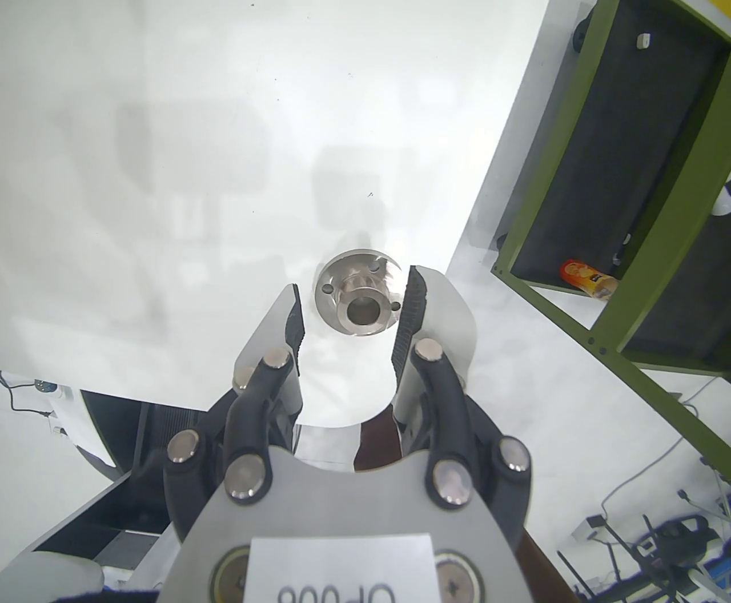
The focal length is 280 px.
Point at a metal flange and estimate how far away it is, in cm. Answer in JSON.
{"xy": [361, 309], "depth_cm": 15.0}
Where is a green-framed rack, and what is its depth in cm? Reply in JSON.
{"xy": [537, 188], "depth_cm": 60.9}
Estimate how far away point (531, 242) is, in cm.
66.9
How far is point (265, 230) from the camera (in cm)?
15.0
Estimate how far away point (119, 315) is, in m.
0.173
